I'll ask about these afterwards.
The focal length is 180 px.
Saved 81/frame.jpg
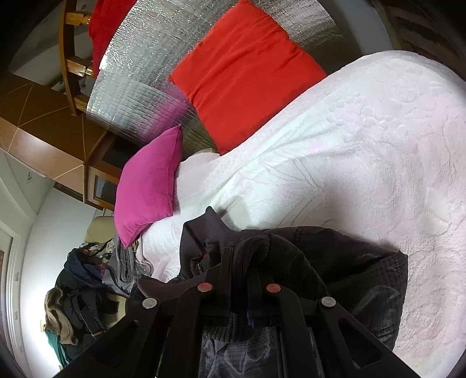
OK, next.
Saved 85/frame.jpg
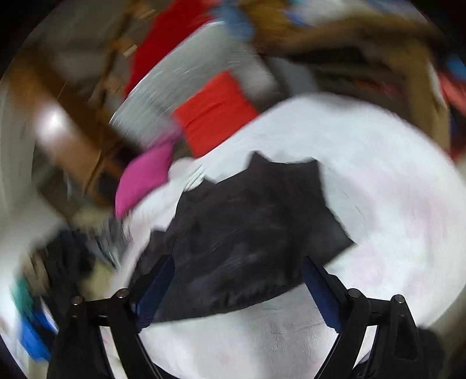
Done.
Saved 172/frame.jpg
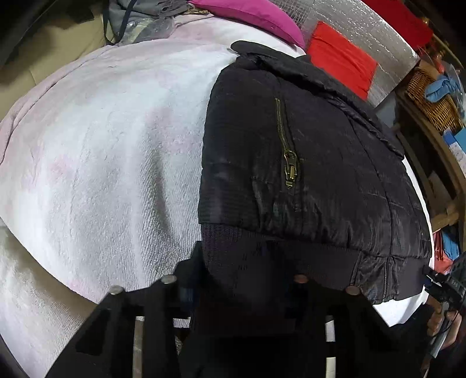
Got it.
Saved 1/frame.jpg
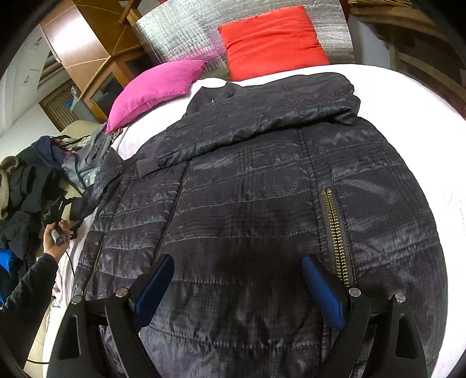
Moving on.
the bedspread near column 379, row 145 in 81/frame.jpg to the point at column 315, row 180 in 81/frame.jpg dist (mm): 109
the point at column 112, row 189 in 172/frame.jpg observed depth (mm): 119
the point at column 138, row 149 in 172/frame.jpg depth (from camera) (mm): 136
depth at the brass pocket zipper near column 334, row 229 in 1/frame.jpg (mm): 114
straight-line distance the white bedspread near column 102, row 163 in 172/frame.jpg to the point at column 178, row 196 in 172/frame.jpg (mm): 80
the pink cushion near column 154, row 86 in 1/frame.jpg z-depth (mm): 441
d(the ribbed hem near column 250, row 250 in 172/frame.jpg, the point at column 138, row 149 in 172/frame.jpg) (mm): 123
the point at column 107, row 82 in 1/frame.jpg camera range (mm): 602
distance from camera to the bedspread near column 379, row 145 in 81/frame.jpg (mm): 169
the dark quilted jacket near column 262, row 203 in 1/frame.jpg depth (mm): 155
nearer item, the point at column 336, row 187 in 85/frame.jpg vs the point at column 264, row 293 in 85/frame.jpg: point at column 264, row 293 in 85/frame.jpg
